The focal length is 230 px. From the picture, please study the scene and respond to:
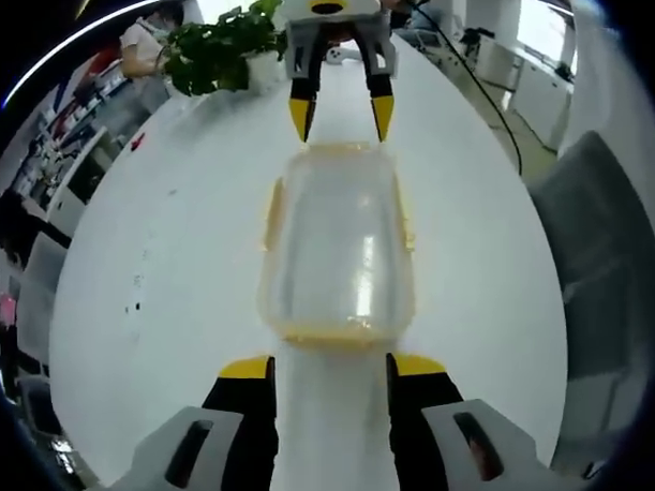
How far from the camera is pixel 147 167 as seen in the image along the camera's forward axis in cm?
42.0

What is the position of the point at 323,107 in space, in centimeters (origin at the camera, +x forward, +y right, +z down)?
(39.5, -0.9, -27.5)

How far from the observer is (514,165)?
277 millimetres

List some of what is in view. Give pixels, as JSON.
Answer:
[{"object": "clear container", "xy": [341, 246]}]

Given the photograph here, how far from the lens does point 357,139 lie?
0.330 metres

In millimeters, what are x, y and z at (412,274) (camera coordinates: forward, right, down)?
(220, 86, 30)

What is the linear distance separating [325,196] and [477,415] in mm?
268

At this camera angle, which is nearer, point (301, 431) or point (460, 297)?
point (301, 431)

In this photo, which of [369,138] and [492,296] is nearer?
[492,296]

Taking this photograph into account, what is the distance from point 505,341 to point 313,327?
206 mm

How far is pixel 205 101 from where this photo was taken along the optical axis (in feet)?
1.820

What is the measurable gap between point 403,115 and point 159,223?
47.6cm

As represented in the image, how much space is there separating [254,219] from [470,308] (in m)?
0.272

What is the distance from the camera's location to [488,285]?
0.657 feet

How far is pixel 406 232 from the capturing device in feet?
0.780

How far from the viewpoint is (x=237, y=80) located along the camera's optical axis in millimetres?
416

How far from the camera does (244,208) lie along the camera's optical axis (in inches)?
11.42

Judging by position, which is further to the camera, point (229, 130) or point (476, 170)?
point (229, 130)
